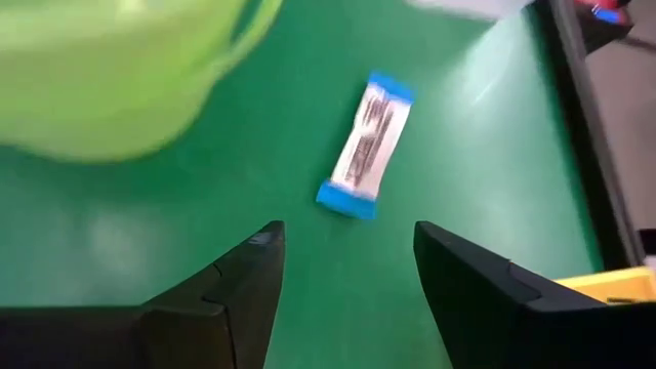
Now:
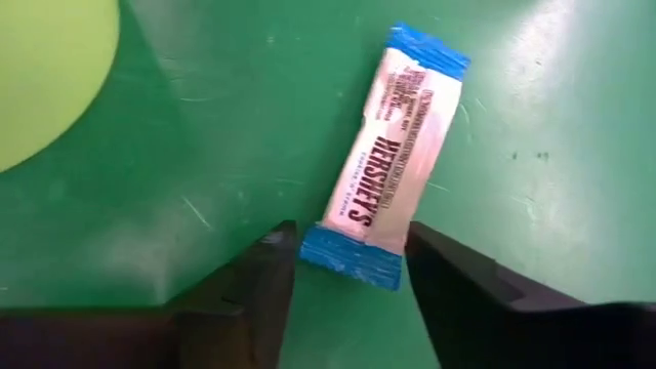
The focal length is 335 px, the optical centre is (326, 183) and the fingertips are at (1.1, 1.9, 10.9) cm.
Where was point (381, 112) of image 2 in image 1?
[364, 121]
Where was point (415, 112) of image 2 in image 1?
[383, 123]
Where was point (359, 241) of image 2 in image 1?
[351, 194]
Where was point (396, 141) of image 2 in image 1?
[374, 138]
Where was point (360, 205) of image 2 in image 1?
[351, 174]
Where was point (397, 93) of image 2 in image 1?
[372, 111]
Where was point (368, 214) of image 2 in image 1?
[357, 178]
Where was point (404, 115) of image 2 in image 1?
[376, 124]
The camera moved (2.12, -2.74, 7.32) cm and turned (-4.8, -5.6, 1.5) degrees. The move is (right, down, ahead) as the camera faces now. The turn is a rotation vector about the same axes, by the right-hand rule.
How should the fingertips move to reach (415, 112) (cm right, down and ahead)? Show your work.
Same point in image 1: (383, 123)
Lens distortion: small
Corrected for the turn = (383, 123) rotated by (4.8, 5.6, -1.5) degrees = (417, 90)
Parallax in y = 90 - 112 = -22 px
Pixels from centre = 90 - 183 = -93 px
Depth = (focal length * move down - pixels from centre * move ahead) / parallax = (335 * (-2.74) - (-93) * 7.32) / (-22) = (-917.9 - (-680.76)) / (-22) = -237.14 / (-22) = 10.8 cm
Right of the camera = (x - centre x) * depth / focal length = (415 - 326) * 10.8 / 335 = 2.9 cm
Down from the camera = (y - centre y) * depth / focal length = (112 - 183) * 10.8 / 335 = -2.3 cm
From the fingertips = (right, down, depth) - fingertips = (2.9, -2.3, 10.8) - (1.1, 1.9, 10.9) = (1.8, -4.2, -0.1) cm
Between the fingers? no
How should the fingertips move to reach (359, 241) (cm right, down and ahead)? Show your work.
Same point in image 1: (351, 194)
Lens distortion: small
Corrected for the turn = (351, 194) rotated by (4.8, 5.6, -1.5) degrees = (384, 165)
Parallax in y = 165 - 241 = -76 px
Pixels from centre = 165 - 183 = -18 px
Depth = (focal length * move down - pixels from centre * move ahead) / parallax = (335 * (-2.74) - (-18) * 7.32) / (-76) = (-917.9 - (-131.76)) / (-76) = -786.14 / (-76) = 10.3 cm
Right of the camera = (x - centre x) * depth / focal length = (359 - 326) * 10.3 / 335 = 1.0 cm
Down from the camera = (y - centre y) * depth / focal length = (241 - 183) * 10.3 / 335 = 1.8 cm
From the fingertips = (right, down, depth) - fingertips = (1.0, 1.8, 10.3) - (1.1, 1.9, 10.9) = (-0.1, -0.1, -0.6) cm
Between the fingers? yes
